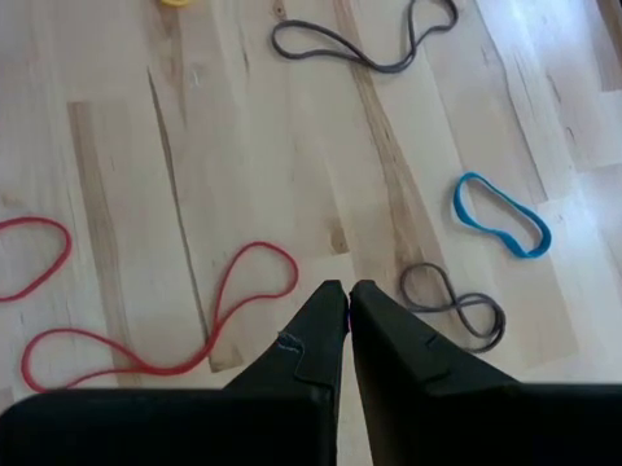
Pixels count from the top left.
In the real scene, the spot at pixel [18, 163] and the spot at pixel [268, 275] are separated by 5.4 inches, point to point.
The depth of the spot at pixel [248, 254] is 8.9 inches.
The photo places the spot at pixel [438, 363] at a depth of 2.6 inches.
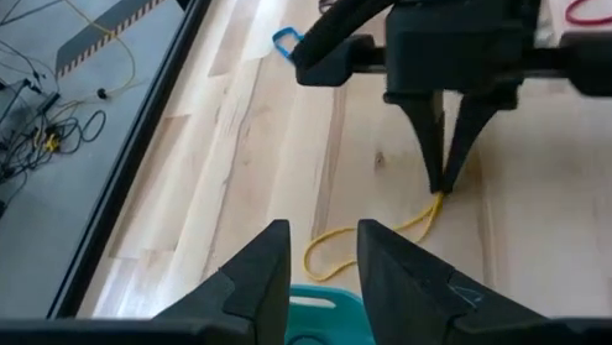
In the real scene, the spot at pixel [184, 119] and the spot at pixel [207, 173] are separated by 3.8 inches, point to point.
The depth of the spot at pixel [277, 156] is 14.3 inches.
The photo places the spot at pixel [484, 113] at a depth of 9.0 inches.
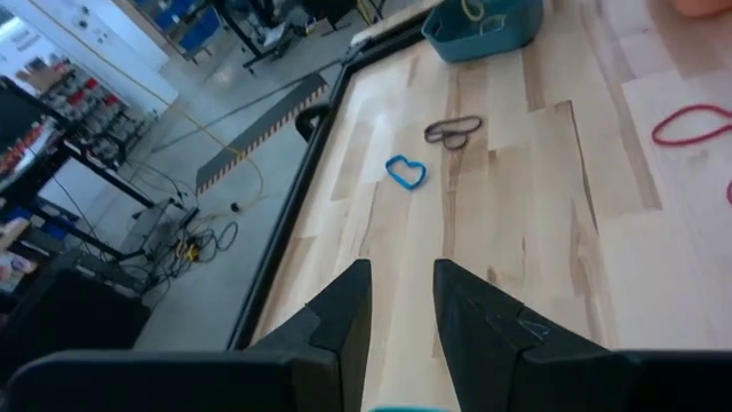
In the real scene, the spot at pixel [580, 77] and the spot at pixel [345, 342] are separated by 17.2 inches, point to point.
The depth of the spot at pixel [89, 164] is 108.0 inches.
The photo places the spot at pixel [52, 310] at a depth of 77.6 inches.
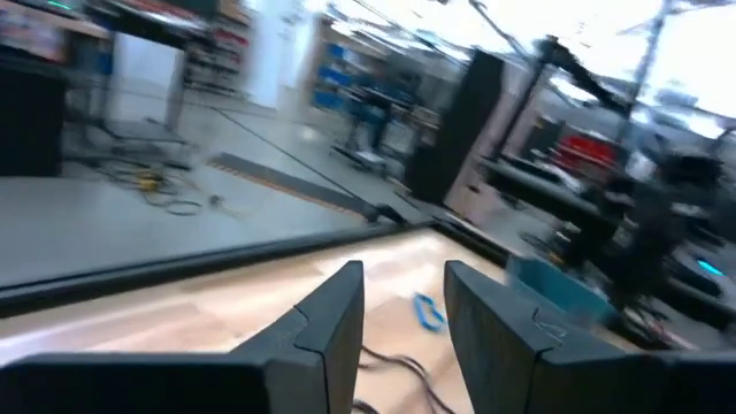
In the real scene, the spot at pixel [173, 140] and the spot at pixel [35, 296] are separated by 123.6 inches, point to point.
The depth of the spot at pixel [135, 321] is 12.2 inches.
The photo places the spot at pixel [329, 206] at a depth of 126.1 inches.
